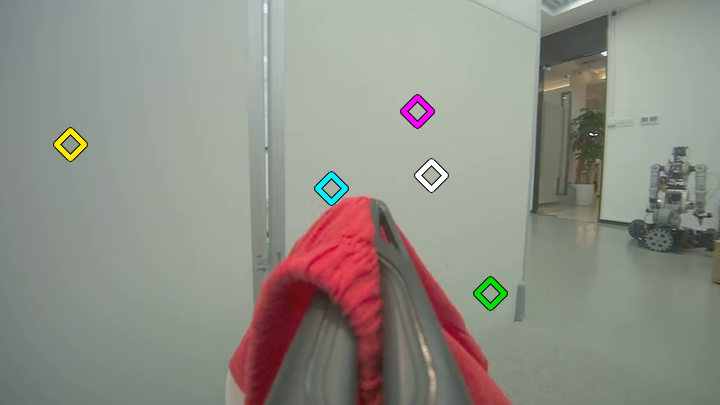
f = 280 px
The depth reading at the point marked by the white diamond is 833 millimetres.
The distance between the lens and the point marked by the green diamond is 1022 millimetres.
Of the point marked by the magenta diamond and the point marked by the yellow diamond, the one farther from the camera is the point marked by the magenta diamond.
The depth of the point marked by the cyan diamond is 681 millimetres.
